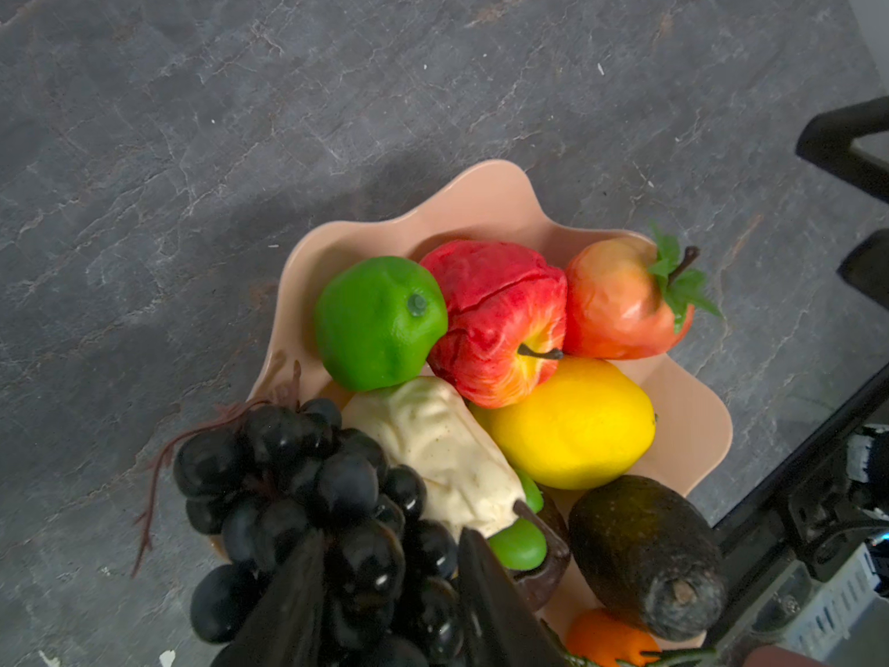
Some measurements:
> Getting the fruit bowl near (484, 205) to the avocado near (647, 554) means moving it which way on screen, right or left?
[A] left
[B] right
B
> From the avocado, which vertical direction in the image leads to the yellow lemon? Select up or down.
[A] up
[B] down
A
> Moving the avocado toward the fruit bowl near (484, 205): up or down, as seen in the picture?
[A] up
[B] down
A
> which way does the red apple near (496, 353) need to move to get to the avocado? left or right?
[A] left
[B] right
B
